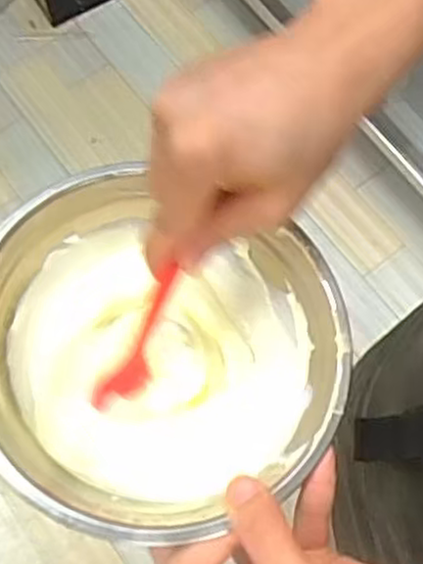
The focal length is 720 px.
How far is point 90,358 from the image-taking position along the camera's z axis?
0.413 metres

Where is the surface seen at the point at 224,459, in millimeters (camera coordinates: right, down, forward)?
(7, 100, 412)

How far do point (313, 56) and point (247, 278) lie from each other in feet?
0.523

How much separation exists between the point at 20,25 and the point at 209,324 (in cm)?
143.2

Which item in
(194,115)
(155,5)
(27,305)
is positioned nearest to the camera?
(194,115)

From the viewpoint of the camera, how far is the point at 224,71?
303 millimetres

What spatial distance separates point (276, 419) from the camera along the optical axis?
1.390 feet

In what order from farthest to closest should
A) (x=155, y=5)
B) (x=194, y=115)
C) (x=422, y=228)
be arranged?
(x=155, y=5)
(x=422, y=228)
(x=194, y=115)

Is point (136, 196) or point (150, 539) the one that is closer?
point (150, 539)

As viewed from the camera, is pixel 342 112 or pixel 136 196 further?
pixel 136 196

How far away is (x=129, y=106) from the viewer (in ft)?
5.328

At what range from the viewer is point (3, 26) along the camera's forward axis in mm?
1636

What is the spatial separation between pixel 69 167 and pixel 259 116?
50.67 inches

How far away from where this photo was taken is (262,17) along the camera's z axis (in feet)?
5.099

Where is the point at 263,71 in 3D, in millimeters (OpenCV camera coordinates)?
(22, -88, 299)

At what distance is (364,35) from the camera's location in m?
0.295

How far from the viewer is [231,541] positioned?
324 mm

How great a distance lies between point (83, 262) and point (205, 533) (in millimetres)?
164

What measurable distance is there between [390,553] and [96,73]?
1.355 metres

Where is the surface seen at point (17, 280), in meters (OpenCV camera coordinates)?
(-0.104, -0.001, 0.382)

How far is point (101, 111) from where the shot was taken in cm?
160.1

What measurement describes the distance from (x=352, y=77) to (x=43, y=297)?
0.206 m

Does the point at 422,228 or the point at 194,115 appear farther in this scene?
the point at 422,228
